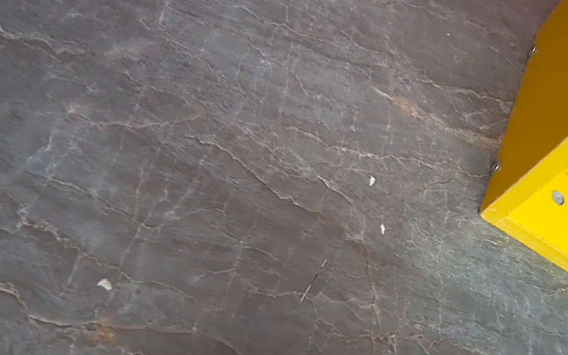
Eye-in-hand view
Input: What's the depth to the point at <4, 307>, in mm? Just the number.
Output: 188
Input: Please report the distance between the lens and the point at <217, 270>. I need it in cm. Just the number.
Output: 20.8
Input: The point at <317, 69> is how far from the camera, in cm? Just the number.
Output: 28.3
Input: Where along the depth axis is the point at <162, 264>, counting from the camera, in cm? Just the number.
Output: 20.6
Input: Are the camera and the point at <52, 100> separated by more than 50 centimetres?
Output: No.
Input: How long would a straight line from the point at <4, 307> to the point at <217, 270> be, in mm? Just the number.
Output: 82
